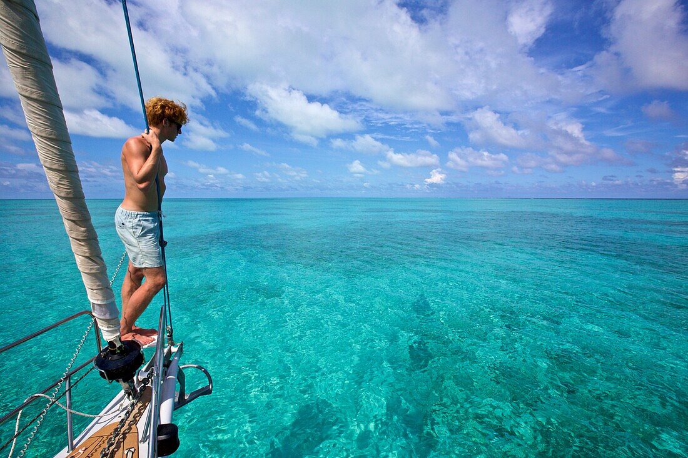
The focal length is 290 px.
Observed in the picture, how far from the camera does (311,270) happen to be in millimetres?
14859

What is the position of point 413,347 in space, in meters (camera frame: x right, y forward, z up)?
(1.84, 7.57, -3.13)

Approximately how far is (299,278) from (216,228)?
23.4m

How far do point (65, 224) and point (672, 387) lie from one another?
1051 centimetres

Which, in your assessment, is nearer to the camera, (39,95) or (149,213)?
(39,95)

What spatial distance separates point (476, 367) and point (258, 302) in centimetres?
735

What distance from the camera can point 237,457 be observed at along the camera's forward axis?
14.7 feet

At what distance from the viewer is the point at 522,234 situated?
27.9 metres

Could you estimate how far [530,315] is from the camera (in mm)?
9484

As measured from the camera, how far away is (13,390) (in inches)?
224

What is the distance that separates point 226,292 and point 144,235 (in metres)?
8.34

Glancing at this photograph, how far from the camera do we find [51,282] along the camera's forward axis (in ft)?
40.7

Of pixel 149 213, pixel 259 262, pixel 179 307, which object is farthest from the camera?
pixel 259 262

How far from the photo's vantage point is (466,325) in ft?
28.8

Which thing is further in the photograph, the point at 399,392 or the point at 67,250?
the point at 67,250

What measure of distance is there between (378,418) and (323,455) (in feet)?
4.02

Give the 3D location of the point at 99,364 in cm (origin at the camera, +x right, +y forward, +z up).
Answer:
(-230, 270, -127)

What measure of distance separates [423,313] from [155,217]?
8458 mm

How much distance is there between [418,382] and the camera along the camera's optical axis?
6230 mm

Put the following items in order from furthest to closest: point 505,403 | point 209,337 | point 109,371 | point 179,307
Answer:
point 179,307, point 209,337, point 505,403, point 109,371

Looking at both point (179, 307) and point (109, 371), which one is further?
point (179, 307)

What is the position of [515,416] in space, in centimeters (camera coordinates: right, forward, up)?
(311, 522, -341)

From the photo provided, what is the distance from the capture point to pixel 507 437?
4.80m
